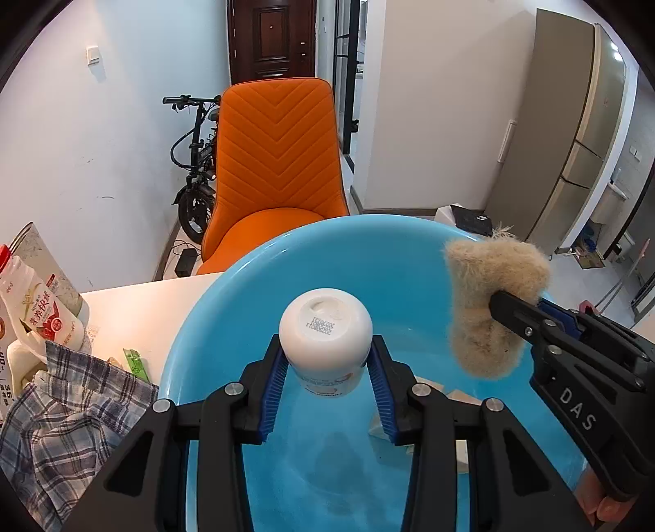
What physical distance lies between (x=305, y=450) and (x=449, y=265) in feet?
0.63

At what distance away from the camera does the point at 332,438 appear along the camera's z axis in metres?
0.19

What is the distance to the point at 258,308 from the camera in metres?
0.18

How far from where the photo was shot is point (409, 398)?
0.07m

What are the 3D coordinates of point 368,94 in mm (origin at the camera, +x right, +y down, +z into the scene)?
(221, -981, 1089)

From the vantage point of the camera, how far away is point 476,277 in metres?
0.13

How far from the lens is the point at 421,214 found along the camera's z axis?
1.63 m

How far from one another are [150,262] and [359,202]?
4.382ft

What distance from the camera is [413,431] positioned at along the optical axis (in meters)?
0.06

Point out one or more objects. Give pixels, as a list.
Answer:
- plaid cloth (69, 421)

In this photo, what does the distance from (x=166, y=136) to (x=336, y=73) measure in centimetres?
185.7

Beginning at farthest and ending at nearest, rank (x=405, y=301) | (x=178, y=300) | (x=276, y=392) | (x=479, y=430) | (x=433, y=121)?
(x=433, y=121), (x=178, y=300), (x=405, y=301), (x=276, y=392), (x=479, y=430)

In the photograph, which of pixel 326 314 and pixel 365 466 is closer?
pixel 326 314

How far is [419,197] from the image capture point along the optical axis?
4.971 ft

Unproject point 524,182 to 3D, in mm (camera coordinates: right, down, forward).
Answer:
(1229, -584, 1128)

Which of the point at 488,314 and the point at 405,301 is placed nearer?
the point at 488,314

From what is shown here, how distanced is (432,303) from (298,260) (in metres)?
0.14

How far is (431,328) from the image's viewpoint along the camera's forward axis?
0.24m
